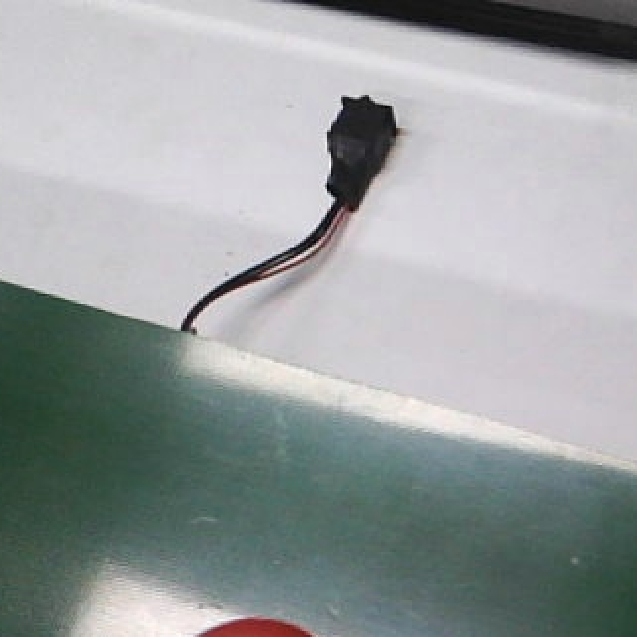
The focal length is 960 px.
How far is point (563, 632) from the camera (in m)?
0.219
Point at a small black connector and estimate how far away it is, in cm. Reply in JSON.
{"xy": [365, 129], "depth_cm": 34.7}
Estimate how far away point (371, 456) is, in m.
0.241
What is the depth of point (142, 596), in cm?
24.0
